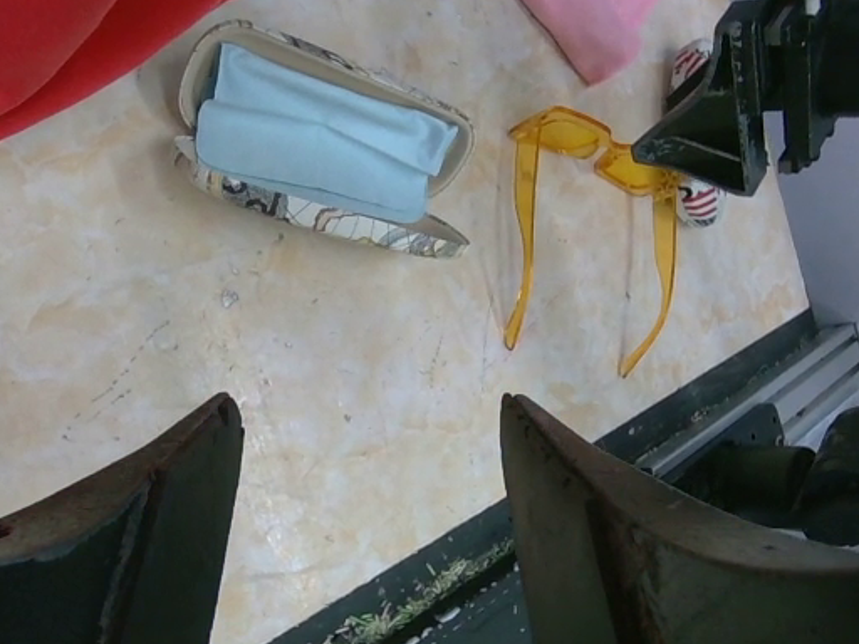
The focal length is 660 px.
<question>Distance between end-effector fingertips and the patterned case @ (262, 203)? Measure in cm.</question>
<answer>15.7cm</answer>
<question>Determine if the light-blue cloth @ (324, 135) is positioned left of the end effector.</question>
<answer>yes</answer>
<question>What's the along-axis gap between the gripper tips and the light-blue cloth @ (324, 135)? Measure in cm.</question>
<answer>21.5cm</answer>
